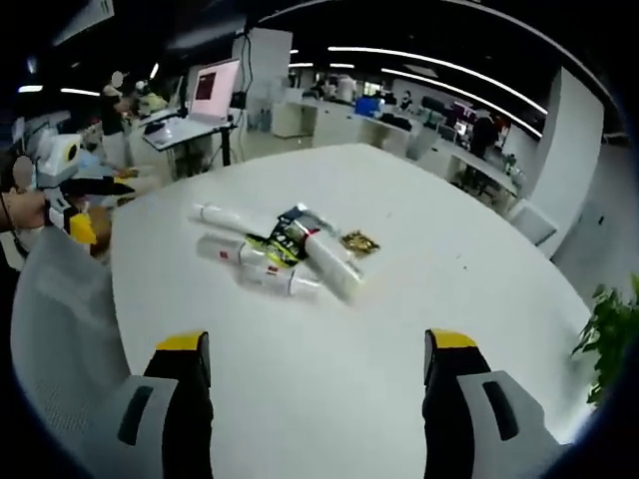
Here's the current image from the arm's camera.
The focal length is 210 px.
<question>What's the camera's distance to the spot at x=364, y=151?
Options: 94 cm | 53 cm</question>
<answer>94 cm</answer>
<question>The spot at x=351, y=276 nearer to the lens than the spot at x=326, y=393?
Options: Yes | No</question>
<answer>No</answer>
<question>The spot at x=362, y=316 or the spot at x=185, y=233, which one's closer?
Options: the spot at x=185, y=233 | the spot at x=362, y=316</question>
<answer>the spot at x=362, y=316</answer>
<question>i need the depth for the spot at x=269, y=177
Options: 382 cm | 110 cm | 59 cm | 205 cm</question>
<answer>59 cm</answer>
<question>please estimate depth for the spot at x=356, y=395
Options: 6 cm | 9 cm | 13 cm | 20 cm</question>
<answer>20 cm</answer>
